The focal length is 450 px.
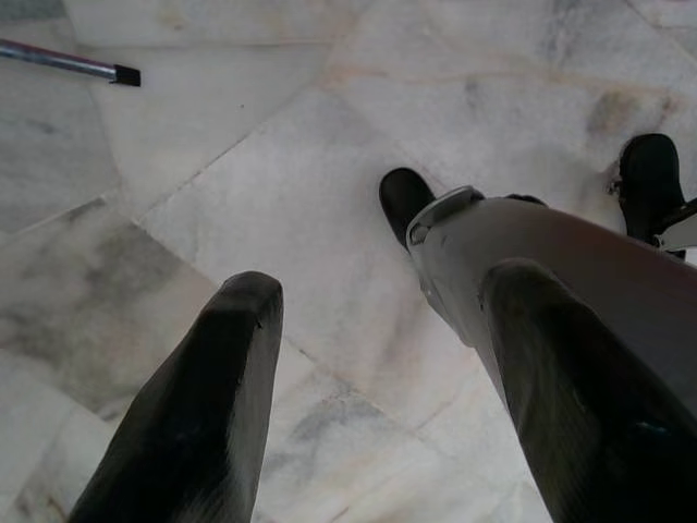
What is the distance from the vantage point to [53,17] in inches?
22.92

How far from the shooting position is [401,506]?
0.74 meters

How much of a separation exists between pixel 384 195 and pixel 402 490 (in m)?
0.48

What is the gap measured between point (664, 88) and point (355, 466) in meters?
0.71

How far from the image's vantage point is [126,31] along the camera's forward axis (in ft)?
1.91

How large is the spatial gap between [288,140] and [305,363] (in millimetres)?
331

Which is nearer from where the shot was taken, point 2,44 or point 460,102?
point 2,44

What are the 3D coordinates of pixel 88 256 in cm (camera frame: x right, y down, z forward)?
(-39.0, -1.1, 65.0)

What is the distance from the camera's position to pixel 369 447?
0.71 m

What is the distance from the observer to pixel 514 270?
9.7cm

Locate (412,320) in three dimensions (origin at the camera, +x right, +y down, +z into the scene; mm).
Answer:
(87, 84, 660)

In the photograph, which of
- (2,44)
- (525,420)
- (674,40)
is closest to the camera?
(525,420)

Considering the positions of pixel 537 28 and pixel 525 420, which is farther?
pixel 537 28

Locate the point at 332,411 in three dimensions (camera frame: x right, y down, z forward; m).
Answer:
(-0.033, 0.231, 0.698)

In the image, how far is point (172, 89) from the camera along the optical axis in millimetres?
596

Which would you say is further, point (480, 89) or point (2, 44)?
point (480, 89)

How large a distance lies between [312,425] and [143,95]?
1.784 feet

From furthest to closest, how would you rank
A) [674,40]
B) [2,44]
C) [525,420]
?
1. [674,40]
2. [2,44]
3. [525,420]

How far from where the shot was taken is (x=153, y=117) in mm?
604

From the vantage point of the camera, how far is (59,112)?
0.60m

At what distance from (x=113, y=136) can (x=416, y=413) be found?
601mm

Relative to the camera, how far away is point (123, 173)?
621 millimetres

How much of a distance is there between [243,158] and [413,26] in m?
0.29
